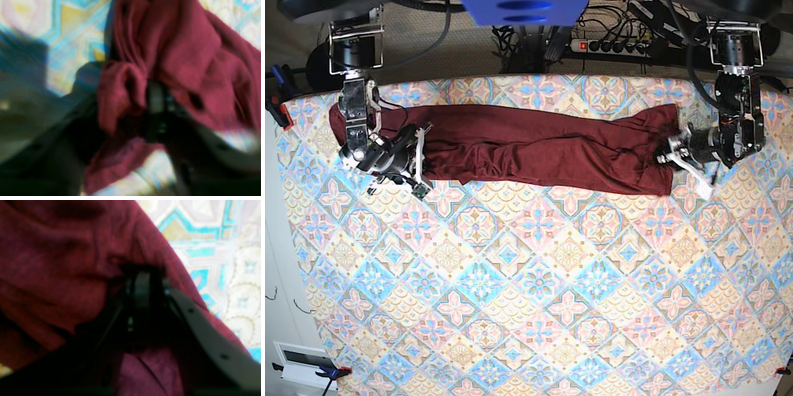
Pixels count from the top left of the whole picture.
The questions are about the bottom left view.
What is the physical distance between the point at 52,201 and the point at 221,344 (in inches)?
4.60

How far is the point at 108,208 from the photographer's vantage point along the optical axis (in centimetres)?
10.5

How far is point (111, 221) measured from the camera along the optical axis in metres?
0.105

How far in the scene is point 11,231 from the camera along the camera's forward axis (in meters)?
0.103

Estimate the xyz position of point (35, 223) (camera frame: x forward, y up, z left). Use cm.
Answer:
(10.2, 4.3, 5.4)

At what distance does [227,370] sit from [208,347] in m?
0.011

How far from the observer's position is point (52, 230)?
0.338 feet

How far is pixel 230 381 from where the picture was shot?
45mm

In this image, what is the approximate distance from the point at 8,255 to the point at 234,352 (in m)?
0.129

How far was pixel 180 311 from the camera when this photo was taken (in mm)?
79

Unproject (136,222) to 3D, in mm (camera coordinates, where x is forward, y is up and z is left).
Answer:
(105, 48, -4)

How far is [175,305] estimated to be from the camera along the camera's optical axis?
83 millimetres

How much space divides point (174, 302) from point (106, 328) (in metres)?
0.037

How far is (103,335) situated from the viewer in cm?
6.9

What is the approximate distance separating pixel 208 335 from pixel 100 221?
90mm

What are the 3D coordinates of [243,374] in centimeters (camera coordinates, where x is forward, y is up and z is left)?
(4.6, -2.3, -3.4)

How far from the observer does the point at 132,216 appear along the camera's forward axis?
105mm
